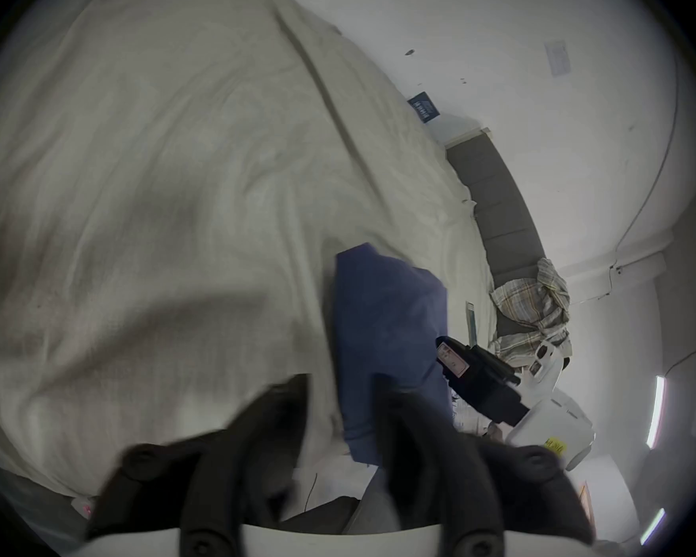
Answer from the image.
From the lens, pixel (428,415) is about 7 centimeters away.
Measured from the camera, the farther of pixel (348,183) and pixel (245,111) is pixel (348,183).
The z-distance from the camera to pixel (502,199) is 82 centimeters.
